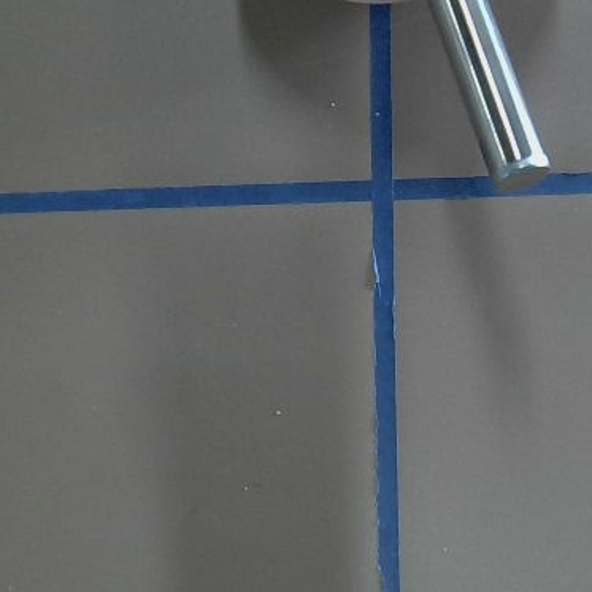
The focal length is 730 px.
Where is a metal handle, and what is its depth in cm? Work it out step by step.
Pixel: (516, 157)
Edges: (455, 73), (507, 53)
Size in the image = √((507 - 455)² + (73 - 53)²) = 56 px
True size ≈ 1.7 cm
Distance = focal length · true size / size in the image = 730 · 1.7 / 56 = 22.2 cm
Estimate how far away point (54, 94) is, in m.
0.356
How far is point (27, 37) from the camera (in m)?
0.357
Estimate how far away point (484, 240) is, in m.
0.342
